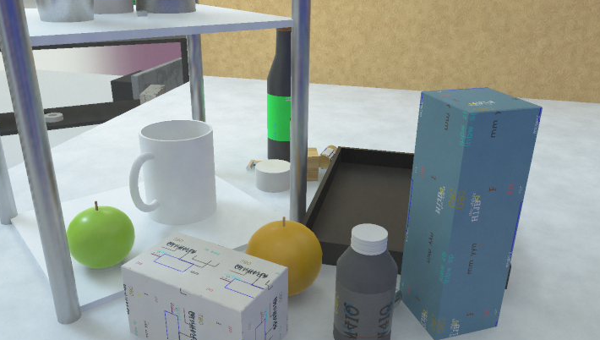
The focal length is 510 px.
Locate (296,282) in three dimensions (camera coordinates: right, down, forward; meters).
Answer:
(-0.004, 0.107, 0.480)

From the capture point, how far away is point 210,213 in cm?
65.4

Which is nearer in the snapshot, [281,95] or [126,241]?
[126,241]

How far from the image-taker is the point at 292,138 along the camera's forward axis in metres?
0.59

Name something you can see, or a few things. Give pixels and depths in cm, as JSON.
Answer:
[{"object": "bottle", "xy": [365, 292], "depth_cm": 41.1}, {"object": "battery", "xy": [326, 156], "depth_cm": 82.0}, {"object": "box", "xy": [465, 206], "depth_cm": 40.5}]

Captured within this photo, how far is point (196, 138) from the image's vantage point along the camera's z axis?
0.60 m

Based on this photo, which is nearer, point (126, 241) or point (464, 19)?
point (126, 241)

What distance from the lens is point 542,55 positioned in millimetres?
1262

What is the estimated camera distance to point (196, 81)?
0.75m

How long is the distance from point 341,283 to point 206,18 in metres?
0.31

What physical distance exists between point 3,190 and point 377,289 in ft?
1.59

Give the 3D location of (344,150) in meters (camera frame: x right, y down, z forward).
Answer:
(0.074, -0.032, 0.844)

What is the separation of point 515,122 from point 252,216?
1.201 ft

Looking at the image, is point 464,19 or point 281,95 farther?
point 464,19

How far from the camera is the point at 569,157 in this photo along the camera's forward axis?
901mm

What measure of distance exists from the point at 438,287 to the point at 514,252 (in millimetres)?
209

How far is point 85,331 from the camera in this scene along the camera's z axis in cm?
46.0

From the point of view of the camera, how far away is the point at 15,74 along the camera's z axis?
381 millimetres
